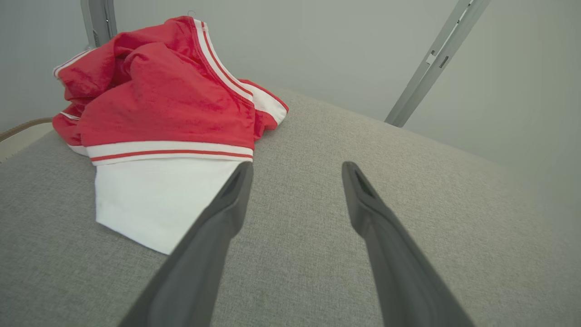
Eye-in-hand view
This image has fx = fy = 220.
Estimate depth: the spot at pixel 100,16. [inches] approx. 24.1 inches
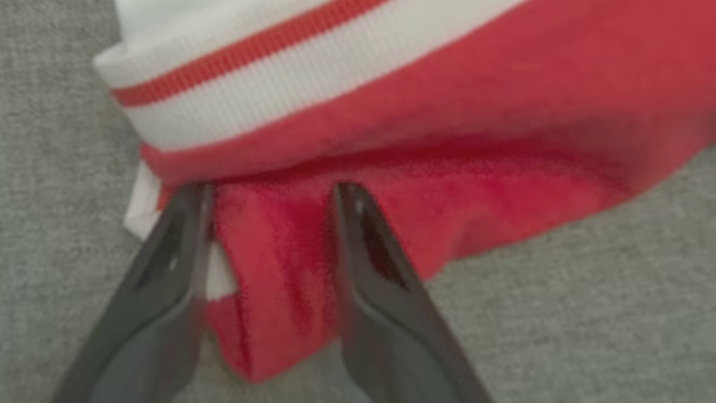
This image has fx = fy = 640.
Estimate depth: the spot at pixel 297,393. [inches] approx. 4.0 inches
